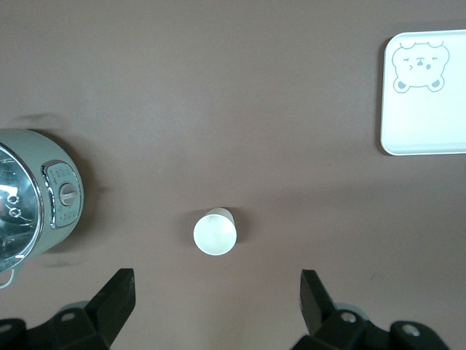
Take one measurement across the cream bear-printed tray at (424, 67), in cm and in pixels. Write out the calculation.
True span ~ 22.2 cm
Edge pixels: (423, 32), (423, 154)
Span in pixels = 154 - 32 = 122 px
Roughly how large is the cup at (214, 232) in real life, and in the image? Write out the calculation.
True span ~ 7.8 cm
Edge pixels: (208, 212), (221, 253)
Span in pixels = sqrt((221 - 208)**2 + (253 - 212)**2) = 43 px
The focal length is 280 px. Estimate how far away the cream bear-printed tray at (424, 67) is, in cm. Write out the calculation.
Depth = focal length * true span / span in pixels = 280 * 22.2 / 122 = 51.0 cm
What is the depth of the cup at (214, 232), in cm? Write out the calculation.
Depth = focal length * true span / span in pixels = 280 * 7.8 / 43 = 50.8 cm
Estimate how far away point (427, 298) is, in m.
0.596
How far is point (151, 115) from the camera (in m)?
0.556
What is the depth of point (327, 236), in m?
0.582
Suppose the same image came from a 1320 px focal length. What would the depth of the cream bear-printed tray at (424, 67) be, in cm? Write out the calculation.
Depth = focal length * true span / span in pixels = 1320 * 22.2 / 122 = 240.2 cm
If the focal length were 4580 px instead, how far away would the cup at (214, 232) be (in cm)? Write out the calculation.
Depth = focal length * true span / span in pixels = 4580 * 7.8 / 43 = 830.8 cm
